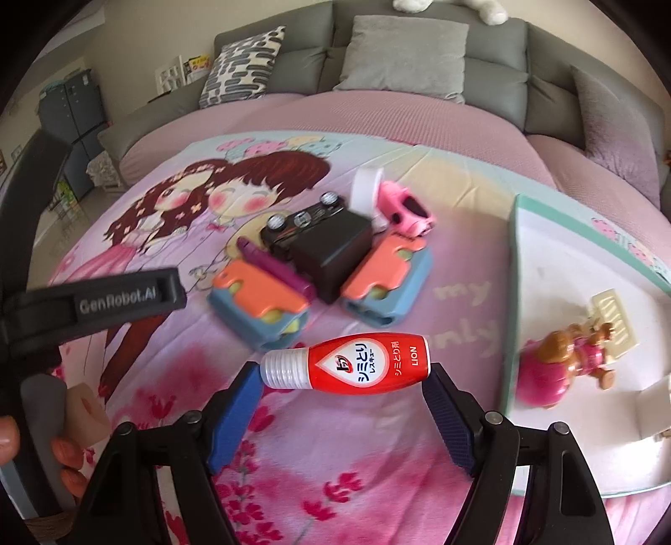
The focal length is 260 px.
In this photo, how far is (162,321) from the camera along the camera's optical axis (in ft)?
0.536

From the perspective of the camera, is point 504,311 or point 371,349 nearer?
point 371,349

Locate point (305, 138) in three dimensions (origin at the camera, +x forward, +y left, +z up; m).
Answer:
(0.337, 0.052, 0.239)

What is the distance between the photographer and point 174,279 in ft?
0.302

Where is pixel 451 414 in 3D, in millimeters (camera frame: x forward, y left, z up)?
(80, -40, -43)

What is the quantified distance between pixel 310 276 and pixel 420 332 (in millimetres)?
76

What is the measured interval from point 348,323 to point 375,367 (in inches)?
2.24

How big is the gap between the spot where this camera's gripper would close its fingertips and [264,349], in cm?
5.0

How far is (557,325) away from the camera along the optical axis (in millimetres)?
135

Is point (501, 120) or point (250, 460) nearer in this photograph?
point (250, 460)

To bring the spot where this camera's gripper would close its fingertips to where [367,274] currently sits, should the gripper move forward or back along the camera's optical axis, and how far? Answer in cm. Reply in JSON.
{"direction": "forward", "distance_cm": 2.7}

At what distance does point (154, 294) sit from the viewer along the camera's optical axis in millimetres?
83

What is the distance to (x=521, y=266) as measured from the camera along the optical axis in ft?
0.438

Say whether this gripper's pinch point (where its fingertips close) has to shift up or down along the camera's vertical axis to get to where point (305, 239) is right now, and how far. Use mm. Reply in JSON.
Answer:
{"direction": "up", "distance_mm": 70}

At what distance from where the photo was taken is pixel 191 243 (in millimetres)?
216

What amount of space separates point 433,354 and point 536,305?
3.60 inches

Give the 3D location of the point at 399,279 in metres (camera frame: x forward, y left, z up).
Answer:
(0.154, -0.036, 0.010)

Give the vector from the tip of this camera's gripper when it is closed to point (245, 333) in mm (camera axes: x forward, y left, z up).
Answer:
(15, 57, 15)

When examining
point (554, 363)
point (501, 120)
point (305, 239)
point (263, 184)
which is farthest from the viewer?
point (501, 120)

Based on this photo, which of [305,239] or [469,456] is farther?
[305,239]

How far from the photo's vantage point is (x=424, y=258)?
166mm

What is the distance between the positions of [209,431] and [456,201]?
0.259m

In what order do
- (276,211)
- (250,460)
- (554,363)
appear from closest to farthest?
(554,363) → (250,460) → (276,211)

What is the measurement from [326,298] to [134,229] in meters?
0.281

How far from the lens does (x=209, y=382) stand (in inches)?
5.37

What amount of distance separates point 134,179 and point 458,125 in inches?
46.94

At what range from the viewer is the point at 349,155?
11.22 inches
